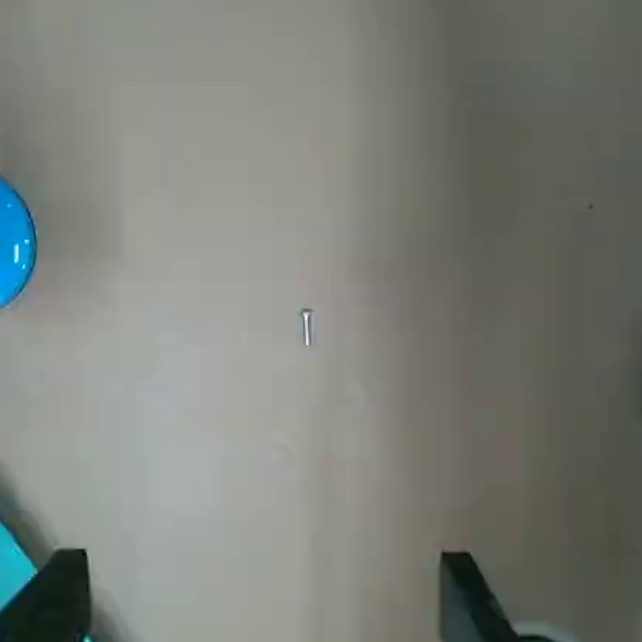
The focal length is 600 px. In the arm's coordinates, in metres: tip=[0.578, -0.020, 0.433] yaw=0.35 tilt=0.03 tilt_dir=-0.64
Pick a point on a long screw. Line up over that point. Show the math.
Long screw: pixel (307, 325)
Spot straight below the gripper: (291, 351)
Offset right in the picture ≈ 0.014 m
Offset up in the picture ≈ 0.025 m
Picture right, in the arm's axes = (cos(yaw), sin(yaw)) = (cos(0.35), sin(0.35)) = (0.939, 0.343)
Picture up, in the arm's axes = (-sin(yaw), cos(yaw)) = (-0.343, 0.939)
Move = offset right × picture right + offset up × picture up = 0.014 × (0.939, 0.343) + 0.025 × (-0.343, 0.939) = (0.005, 0.028) m
Target = tip + move = (0.578, -0.020) + (0.005, 0.028) = (0.583, 0.008) m
Length of the move = √(0.005² + 0.028²) = 0.028 m
Lined up before the move (within 0.02 m)? 0.028 ≥ 0.02, so no
